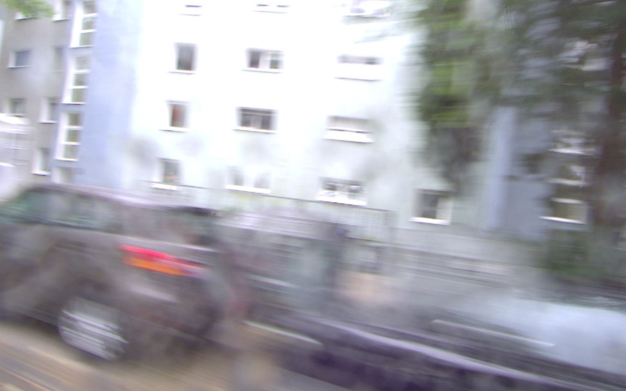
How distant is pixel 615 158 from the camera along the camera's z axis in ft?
38.2

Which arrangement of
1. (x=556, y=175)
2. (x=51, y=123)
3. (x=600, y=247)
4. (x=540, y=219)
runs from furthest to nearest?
(x=51, y=123), (x=540, y=219), (x=556, y=175), (x=600, y=247)

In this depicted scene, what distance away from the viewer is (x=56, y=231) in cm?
508

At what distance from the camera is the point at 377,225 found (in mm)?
21397

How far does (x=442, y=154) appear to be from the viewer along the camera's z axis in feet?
38.6

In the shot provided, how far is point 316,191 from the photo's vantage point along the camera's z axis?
2208 cm

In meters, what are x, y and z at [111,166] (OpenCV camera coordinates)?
(-9.58, -1.29, 23.33)

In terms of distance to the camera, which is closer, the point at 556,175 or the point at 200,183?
the point at 556,175

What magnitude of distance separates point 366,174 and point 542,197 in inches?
292

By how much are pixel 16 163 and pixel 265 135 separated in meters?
13.9

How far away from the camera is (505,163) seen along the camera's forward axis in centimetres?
1960

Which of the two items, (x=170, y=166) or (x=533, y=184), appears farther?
(x=170, y=166)

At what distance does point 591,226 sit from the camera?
1169cm

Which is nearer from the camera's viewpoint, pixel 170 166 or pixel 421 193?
pixel 421 193

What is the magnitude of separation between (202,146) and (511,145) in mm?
13884

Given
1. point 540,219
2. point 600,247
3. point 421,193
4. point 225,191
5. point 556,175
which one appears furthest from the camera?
point 225,191

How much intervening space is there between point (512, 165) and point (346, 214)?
7.22m

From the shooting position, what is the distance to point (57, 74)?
2722 centimetres

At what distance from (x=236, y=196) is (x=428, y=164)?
12.3m

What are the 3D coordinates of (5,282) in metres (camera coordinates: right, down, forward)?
(-3.20, 0.87, 5.05)

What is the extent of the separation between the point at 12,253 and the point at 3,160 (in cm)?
523

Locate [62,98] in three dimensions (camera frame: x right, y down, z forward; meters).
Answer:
(-12.66, -4.70, 25.10)

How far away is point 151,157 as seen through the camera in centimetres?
2381
